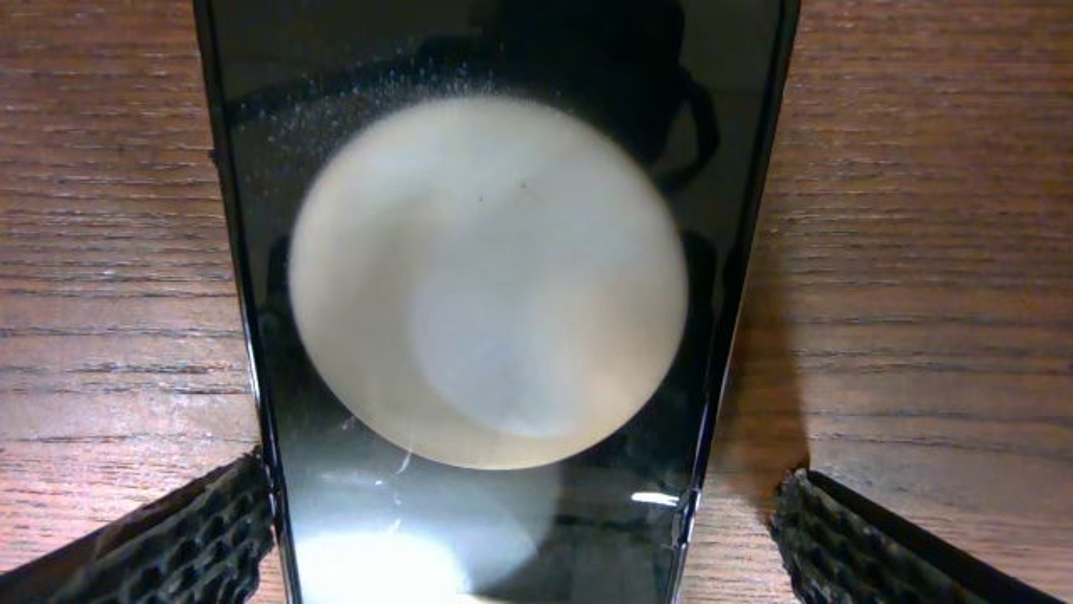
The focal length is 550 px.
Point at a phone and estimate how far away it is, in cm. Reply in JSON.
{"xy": [408, 529], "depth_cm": 10.2}
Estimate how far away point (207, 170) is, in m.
0.080
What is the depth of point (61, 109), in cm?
7.7
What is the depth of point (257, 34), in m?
0.072
